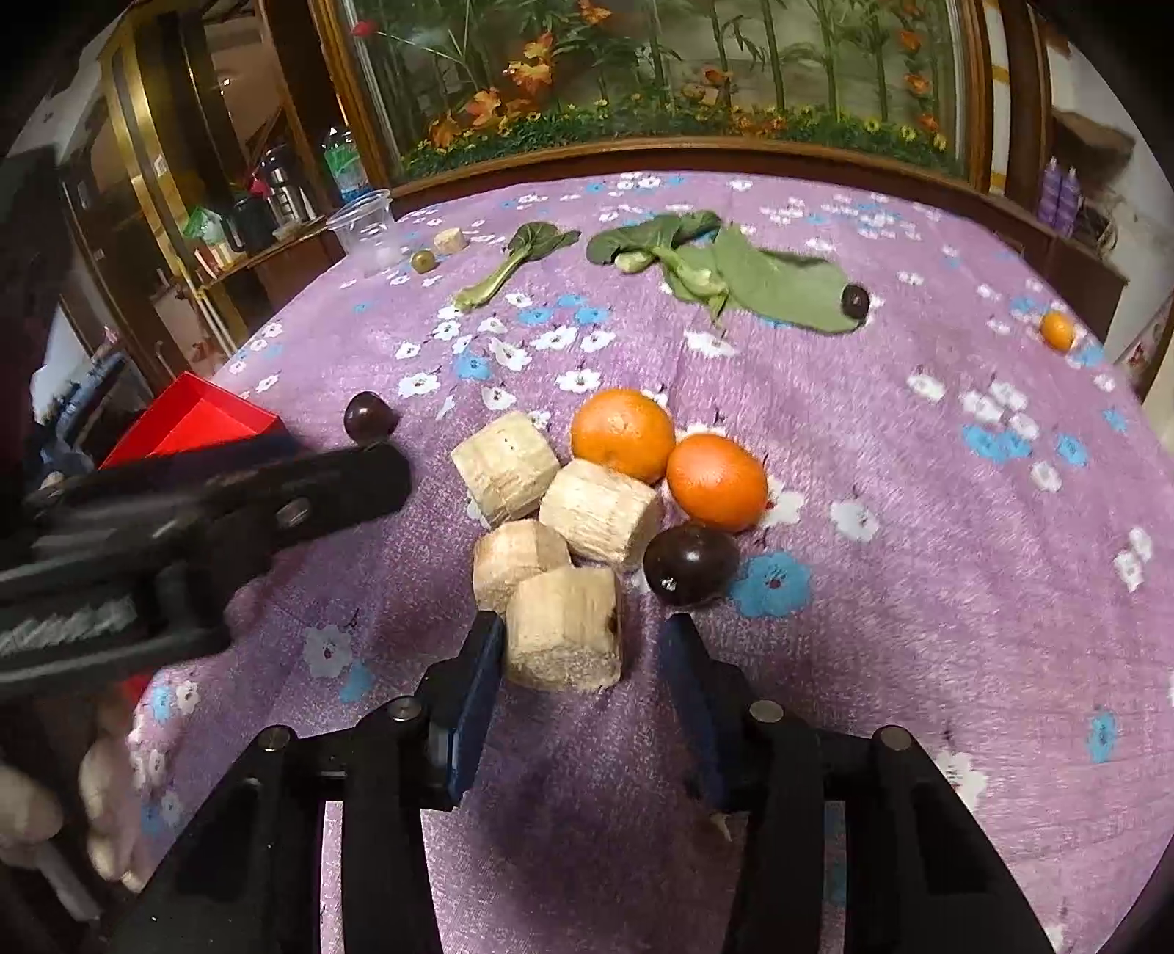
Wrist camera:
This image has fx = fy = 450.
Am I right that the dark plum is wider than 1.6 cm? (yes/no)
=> Yes.
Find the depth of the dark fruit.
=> Around 20.7 cm.
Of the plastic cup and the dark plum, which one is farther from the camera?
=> The plastic cup.
